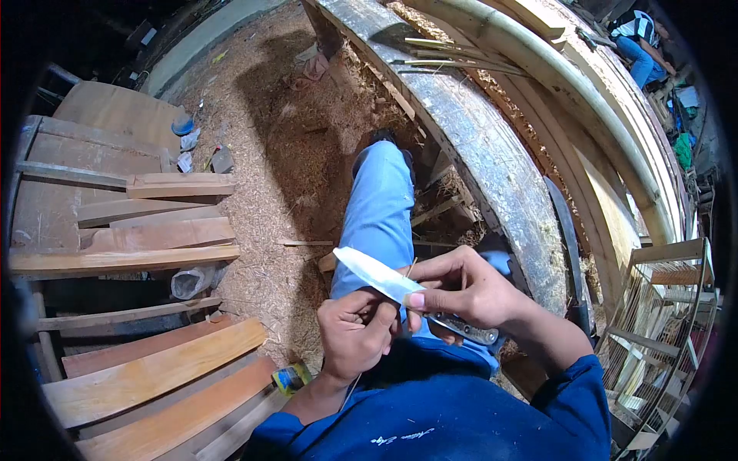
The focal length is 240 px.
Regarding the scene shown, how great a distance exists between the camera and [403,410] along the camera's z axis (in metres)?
0.257

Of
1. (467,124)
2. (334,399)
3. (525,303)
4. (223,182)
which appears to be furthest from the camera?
(223,182)

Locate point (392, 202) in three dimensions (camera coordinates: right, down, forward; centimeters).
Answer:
(3.9, -5.6, 41.3)

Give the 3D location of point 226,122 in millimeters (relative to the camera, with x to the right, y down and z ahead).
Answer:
(-863, -668, 1113)

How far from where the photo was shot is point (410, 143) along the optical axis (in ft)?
2.882

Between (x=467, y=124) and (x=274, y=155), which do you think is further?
(x=274, y=155)

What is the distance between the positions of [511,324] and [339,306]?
0.620ft

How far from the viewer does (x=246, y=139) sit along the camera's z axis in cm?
105.7

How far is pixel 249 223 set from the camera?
3.140 feet

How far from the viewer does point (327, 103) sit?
1019mm

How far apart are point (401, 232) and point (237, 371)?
846mm

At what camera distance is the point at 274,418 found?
27.0 cm

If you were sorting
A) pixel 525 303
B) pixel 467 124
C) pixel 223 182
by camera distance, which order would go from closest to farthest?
1. pixel 525 303
2. pixel 467 124
3. pixel 223 182

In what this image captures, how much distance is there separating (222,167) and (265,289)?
0.654 metres

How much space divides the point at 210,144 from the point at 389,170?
127.8 cm

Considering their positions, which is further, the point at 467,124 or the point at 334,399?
the point at 467,124

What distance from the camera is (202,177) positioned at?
88.7 cm

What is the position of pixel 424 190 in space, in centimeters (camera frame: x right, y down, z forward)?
(19.9, -15.7, 83.6)

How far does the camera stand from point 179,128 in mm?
1159

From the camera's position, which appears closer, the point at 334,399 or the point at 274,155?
the point at 334,399

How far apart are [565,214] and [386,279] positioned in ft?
1.161

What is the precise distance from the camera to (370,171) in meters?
0.421

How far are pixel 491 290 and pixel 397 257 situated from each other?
9.11 inches
